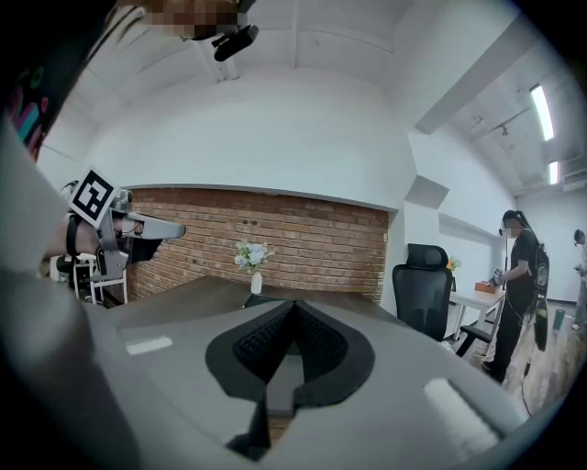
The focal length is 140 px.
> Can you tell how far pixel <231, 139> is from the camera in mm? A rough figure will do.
878 millimeters
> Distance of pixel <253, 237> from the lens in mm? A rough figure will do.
958 millimeters
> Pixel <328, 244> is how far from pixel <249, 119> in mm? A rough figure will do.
1169 millimeters
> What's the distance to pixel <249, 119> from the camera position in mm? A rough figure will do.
901 millimeters
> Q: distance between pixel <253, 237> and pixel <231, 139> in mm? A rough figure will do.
764 millimeters
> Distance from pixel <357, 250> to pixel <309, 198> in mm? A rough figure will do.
523 millimeters
